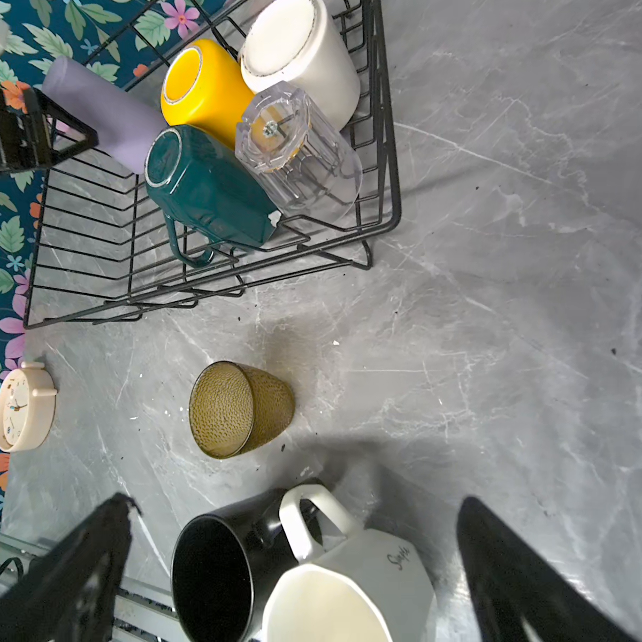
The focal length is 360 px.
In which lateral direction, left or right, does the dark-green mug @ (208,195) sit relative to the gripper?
Left.
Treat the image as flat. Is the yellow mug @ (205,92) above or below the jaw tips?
Above.
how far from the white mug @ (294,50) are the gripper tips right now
0.301 m.
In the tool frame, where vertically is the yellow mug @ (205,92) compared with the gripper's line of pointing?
Up by 0.105 m.
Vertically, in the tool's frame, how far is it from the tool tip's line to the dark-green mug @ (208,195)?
Up by 0.033 m.
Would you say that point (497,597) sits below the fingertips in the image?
Yes.
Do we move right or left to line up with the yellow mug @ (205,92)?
Left.
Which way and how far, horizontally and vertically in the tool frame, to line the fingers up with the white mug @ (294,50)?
Right by 0.008 m and up by 0.130 m.
